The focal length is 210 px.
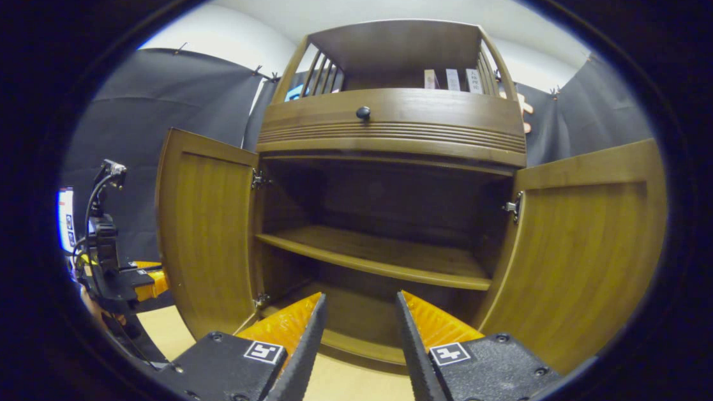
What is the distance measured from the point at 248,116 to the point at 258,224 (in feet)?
3.235

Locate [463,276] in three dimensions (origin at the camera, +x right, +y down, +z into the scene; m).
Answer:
(0.197, 0.156, 0.314)

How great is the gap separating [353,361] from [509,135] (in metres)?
0.725

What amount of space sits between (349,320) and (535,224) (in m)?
0.583

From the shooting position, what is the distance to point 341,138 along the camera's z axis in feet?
1.166

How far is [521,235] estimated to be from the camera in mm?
222

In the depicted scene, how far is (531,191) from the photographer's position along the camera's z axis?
0.208 metres

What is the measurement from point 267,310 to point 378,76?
1.091 meters

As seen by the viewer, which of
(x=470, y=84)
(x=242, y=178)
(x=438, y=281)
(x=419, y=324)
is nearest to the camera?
(x=419, y=324)

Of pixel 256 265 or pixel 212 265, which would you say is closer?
pixel 212 265

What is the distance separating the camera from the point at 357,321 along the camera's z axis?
0.534 m

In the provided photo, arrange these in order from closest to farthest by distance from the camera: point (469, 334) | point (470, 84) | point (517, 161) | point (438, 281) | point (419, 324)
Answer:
1. point (469, 334)
2. point (419, 324)
3. point (517, 161)
4. point (438, 281)
5. point (470, 84)

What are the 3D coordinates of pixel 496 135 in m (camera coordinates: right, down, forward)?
(0.223, -0.124, 0.260)

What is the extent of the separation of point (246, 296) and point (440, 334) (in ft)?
1.704

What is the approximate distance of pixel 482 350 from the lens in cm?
5.0

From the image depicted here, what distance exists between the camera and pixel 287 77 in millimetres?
473

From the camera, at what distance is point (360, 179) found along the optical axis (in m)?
0.678

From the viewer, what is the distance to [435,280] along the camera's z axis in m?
0.306

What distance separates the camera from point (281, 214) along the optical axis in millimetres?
546

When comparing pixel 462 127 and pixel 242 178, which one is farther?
pixel 242 178

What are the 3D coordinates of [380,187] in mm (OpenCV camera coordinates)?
(78, -48, 654)

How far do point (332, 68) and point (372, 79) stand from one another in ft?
0.629

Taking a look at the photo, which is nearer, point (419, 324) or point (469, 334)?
point (469, 334)
